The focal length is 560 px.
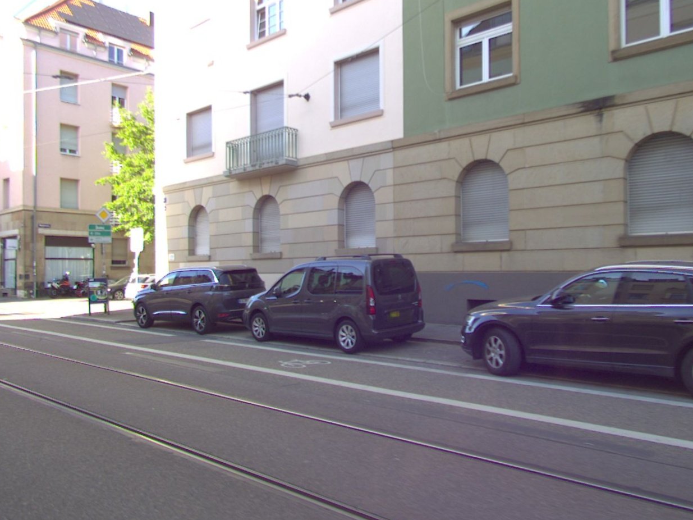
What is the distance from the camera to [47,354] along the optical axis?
10.3 metres

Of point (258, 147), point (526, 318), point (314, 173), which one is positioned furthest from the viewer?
point (258, 147)

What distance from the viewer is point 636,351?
704cm

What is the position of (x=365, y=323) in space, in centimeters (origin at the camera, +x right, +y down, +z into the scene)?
(35, 114, 1037)

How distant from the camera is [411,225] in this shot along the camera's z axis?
1437 cm

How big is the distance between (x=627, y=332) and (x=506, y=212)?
6.14m

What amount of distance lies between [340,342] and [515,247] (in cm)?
456

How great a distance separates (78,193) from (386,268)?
1212 inches

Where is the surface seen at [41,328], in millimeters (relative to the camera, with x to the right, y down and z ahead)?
(-8193, 1801, 15301)

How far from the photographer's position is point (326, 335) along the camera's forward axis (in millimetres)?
10949

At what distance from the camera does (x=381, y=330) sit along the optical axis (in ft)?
34.1

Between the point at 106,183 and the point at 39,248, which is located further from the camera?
the point at 106,183

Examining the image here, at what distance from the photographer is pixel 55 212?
3455cm

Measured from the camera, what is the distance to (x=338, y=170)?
16.1 meters

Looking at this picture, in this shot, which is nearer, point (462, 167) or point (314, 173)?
point (462, 167)

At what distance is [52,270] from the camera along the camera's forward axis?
113 ft

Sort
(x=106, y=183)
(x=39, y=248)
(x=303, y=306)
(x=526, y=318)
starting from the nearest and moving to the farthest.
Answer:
1. (x=526, y=318)
2. (x=303, y=306)
3. (x=39, y=248)
4. (x=106, y=183)

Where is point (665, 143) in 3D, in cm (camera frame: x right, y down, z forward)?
(620, -220, 1071)

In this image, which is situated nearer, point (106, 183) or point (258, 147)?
point (258, 147)

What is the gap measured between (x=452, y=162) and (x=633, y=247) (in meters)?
4.60

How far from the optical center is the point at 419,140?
558 inches

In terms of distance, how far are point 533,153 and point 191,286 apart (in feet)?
28.8

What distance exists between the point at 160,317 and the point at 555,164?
10716 millimetres
